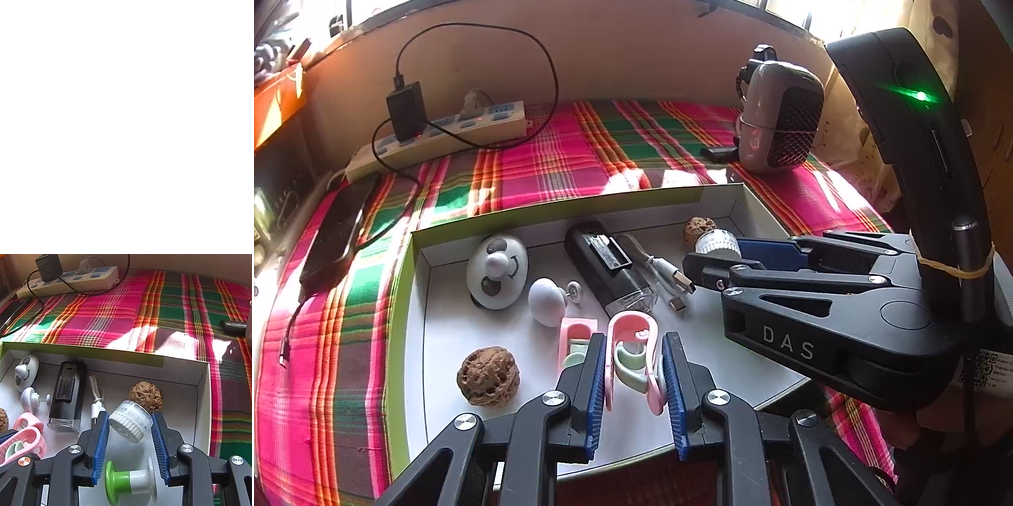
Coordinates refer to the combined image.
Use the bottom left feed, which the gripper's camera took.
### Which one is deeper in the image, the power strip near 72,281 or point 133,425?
the power strip near 72,281

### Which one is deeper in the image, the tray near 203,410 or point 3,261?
point 3,261

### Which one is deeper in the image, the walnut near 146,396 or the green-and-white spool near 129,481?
the walnut

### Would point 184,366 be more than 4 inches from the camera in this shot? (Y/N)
Y

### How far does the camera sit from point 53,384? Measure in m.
0.171 meters

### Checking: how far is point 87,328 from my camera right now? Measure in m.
0.221 meters

